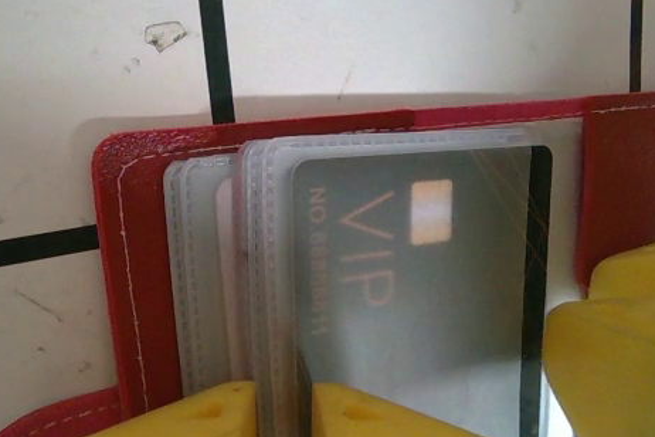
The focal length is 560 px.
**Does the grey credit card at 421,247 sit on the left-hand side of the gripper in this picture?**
no

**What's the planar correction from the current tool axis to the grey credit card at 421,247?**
You'd move 1.0 in right and 0.9 in up.

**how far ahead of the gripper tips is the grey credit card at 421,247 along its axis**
0.6 in ahead.

